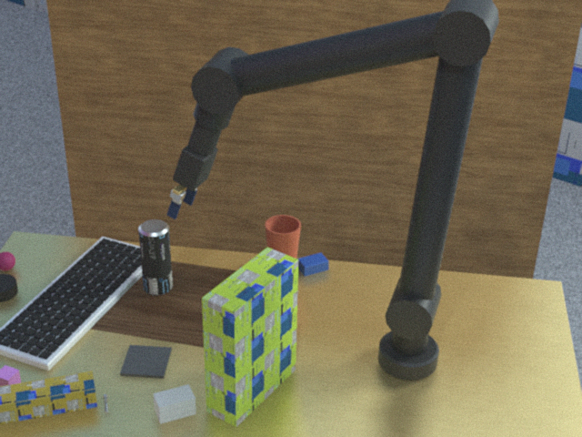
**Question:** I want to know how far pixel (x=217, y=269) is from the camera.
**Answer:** 1.76 m

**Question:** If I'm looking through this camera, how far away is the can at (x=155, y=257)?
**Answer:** 1.64 m

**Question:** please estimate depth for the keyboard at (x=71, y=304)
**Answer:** 1.64 m

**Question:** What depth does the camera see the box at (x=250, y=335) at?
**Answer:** 1.36 m

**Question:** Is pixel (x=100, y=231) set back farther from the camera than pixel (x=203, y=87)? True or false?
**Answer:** true

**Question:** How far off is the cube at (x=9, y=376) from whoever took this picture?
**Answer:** 1.46 m

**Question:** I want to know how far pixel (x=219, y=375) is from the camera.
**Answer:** 1.38 m

